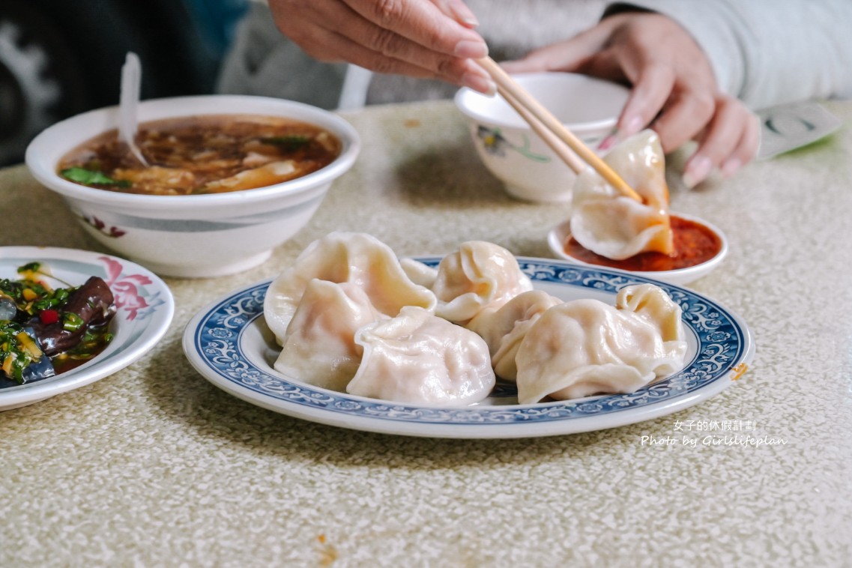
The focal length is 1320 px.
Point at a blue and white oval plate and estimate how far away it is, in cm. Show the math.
Location: (260, 384)
Edges: (200, 372), (750, 359)
Apparent size = sqrt((750 - 200)^2 + (372 - 359)^2) = 550 px
Actual size ≈ 22.6 cm
Distance = focal length * actual size / apparent size = 1320 * 22.6 / 550 = 54.2 cm
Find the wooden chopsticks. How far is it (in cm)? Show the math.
Location: (554, 130)
Edges: (477, 61), (641, 201)
Apparent size = sqrt((641 - 477)^2 + (201 - 61)^2) = 216 px
Actual size ≈ 11.4 cm
Distance = focal length * actual size / apparent size = 1320 * 11.4 / 216 = 69.7 cm
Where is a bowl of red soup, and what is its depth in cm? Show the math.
Location: (195, 177)
Edges: (44, 185), (354, 162)
Apparent size = sqrt((354 - 44)^2 + (185 - 162)^2) = 311 px
Actual size ≈ 16.0 cm
Distance = focal length * actual size / apparent size = 1320 * 16.0 / 311 = 67.9 cm
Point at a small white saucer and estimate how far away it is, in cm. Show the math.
Location: (658, 275)
Edges: (547, 243), (721, 261)
Apparent size = sqrt((721 - 547)^2 + (261 - 243)^2) = 175 px
Actual size ≈ 8.7 cm
Distance = focal length * actual size / apparent size = 1320 * 8.7 / 175 = 65.6 cm
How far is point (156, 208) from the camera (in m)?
0.63
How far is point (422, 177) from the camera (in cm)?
84.0
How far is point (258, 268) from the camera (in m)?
0.70
